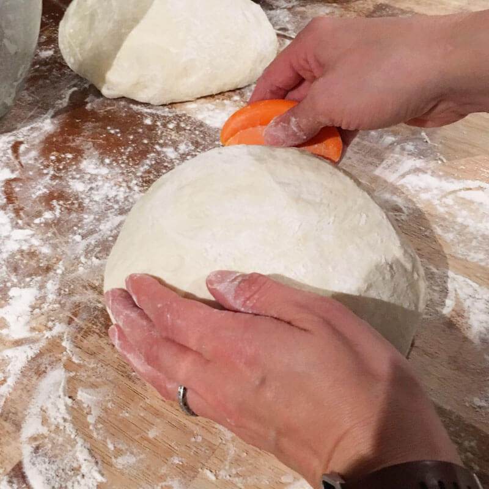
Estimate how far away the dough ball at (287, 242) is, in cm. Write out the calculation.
Edges: (121, 226), (425, 290)
Actual size: about 21.3 cm
Size in the image = sqrt((425 - 121)^2 + (290 - 226)^2) = 311 px
Focal length: about 680 px
Depth = focal length * actual size / size in the image = 680 * 21.3 / 311 = 46.6 cm
